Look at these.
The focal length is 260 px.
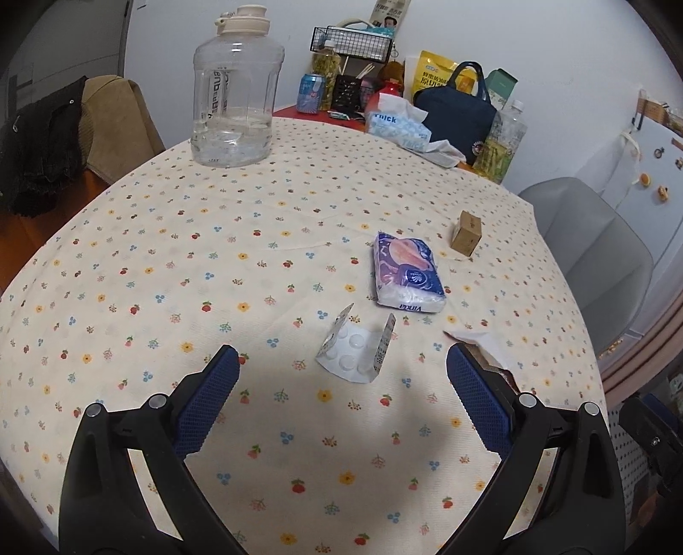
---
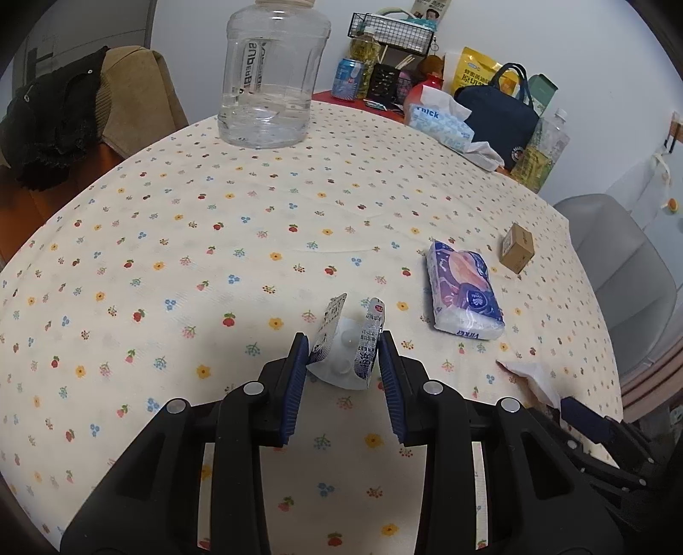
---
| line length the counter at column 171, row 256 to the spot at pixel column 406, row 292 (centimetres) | 16 |
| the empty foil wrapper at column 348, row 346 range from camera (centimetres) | 12 |
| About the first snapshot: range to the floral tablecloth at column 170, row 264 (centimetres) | 18 |
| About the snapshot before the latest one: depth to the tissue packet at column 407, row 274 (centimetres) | 20 |
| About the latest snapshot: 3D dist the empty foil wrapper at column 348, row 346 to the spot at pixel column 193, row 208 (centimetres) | 16 |
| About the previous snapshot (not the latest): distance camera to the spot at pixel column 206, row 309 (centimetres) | 16 |
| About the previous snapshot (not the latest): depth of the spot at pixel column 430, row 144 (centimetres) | 57 |
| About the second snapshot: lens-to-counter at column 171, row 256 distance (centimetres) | 15 |
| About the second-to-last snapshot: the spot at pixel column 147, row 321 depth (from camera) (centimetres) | 14 |
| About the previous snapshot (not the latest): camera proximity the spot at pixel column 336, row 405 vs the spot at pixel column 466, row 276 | spot at pixel column 336, row 405 |
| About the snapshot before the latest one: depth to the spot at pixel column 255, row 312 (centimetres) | 17 |
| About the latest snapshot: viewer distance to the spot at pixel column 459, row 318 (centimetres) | 15 |
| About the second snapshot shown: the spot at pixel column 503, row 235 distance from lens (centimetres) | 28 |
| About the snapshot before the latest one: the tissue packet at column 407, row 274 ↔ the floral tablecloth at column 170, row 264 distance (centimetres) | 19 |
